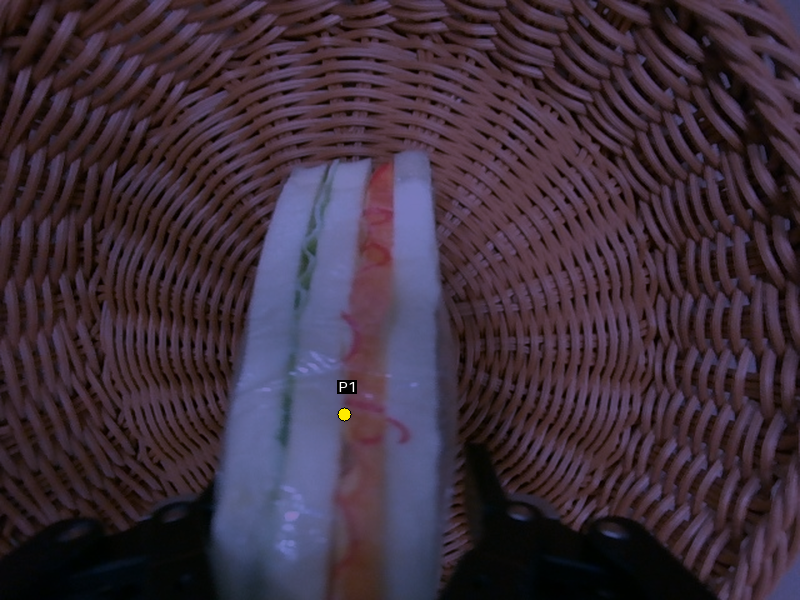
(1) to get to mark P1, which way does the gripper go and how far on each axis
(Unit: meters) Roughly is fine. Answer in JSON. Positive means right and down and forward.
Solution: {"right_m": 0.00, "down_m": -0.04, "forward_m": -0.06}
